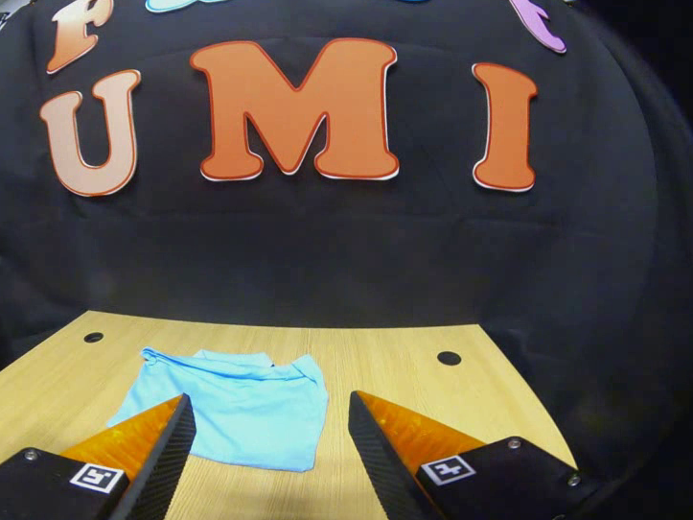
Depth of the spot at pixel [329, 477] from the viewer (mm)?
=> 292mm.
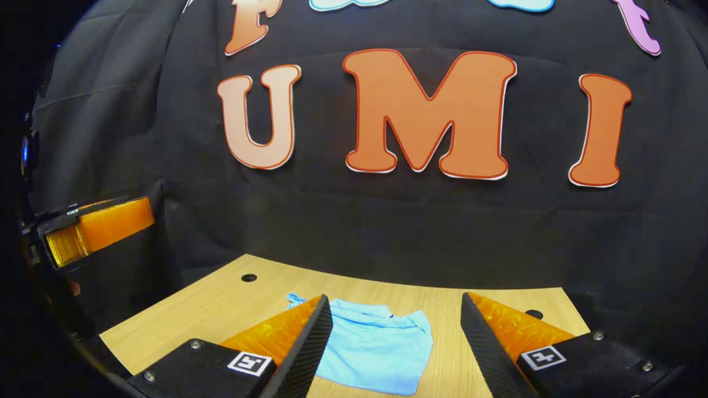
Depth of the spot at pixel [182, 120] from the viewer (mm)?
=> 631mm.
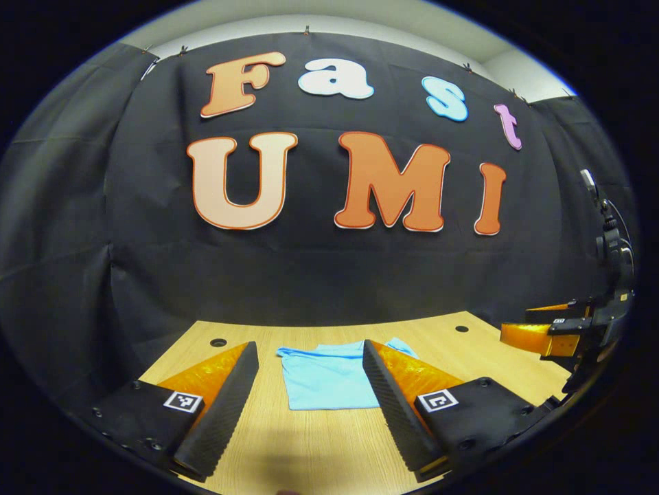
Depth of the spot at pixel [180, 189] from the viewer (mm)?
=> 553mm.
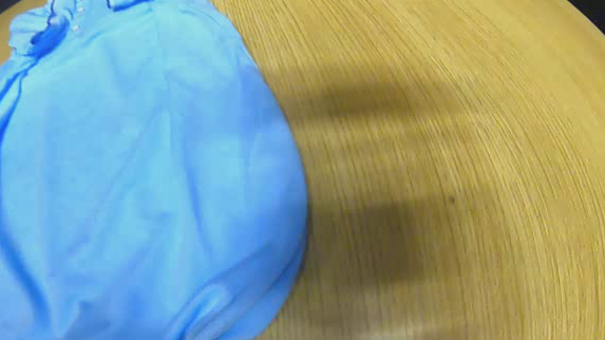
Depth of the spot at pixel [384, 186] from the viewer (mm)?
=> 159mm.
